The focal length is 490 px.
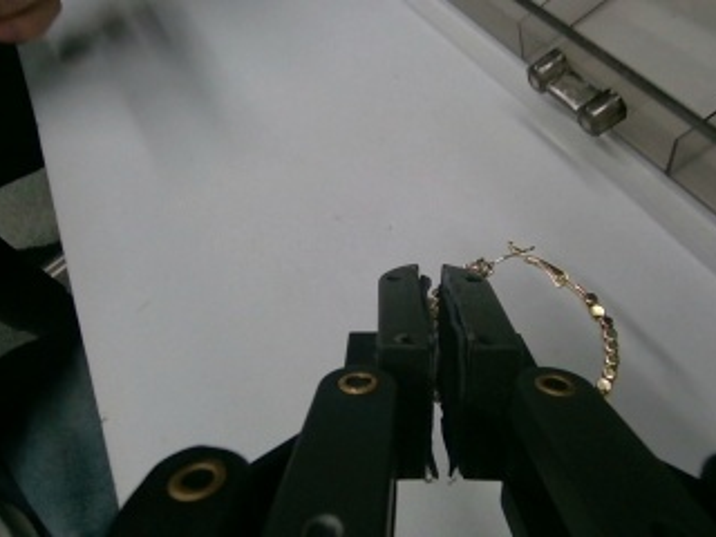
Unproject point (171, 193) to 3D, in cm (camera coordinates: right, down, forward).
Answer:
(-8.7, -3.5, 23.0)

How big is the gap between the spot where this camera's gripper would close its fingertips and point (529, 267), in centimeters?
5.6

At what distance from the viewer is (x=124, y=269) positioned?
220 millimetres

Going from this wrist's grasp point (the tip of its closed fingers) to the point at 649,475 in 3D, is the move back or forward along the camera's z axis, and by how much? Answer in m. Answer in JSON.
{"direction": "back", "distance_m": 0.062}

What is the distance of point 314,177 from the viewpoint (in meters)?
0.200

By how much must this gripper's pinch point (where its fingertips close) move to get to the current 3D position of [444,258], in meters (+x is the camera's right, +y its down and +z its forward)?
(0.015, -0.010, 0.051)

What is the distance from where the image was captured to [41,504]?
284mm

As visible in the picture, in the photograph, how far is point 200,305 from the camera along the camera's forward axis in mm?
195

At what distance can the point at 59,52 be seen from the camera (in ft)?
1.090

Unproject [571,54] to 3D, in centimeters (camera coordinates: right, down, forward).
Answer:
(6.7, -6.7, 14.9)

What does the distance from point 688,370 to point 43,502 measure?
1.077 feet

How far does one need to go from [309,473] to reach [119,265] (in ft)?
0.652

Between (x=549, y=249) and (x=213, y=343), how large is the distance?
0.123 m

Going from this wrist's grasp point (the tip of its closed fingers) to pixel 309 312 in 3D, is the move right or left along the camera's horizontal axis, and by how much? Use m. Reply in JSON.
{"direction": "left", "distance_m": 0.031}

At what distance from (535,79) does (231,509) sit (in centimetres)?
15.7

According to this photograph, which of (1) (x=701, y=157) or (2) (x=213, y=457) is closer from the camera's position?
(2) (x=213, y=457)

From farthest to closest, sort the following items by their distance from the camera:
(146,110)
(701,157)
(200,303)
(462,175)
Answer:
1. (146,110)
2. (200,303)
3. (462,175)
4. (701,157)

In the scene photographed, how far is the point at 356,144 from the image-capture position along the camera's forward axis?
19.9 centimetres

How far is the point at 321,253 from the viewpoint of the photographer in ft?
0.600

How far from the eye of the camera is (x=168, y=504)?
51 mm

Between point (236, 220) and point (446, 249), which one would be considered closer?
point (446, 249)

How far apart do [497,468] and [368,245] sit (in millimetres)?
110

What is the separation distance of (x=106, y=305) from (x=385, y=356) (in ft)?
0.583

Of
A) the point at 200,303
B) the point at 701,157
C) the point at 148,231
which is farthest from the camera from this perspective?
the point at 148,231

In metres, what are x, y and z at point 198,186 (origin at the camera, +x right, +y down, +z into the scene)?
(-0.073, -0.037, 0.225)

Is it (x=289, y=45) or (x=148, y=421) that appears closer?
(x=148, y=421)

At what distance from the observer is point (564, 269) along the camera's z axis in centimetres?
14.5
